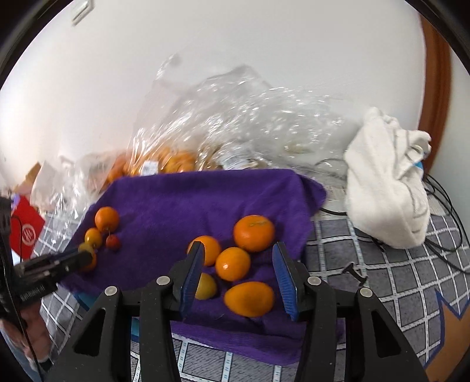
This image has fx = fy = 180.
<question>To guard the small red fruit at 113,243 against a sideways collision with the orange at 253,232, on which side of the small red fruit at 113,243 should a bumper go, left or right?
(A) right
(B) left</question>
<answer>(A)</answer>
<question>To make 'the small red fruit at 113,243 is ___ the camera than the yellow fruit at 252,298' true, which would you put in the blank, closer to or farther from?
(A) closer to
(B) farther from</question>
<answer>(B)</answer>
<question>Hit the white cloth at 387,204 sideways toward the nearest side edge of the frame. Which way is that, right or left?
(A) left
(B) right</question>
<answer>(B)</answer>
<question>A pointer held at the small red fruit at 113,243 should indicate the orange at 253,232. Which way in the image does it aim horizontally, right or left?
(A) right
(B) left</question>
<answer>(A)</answer>
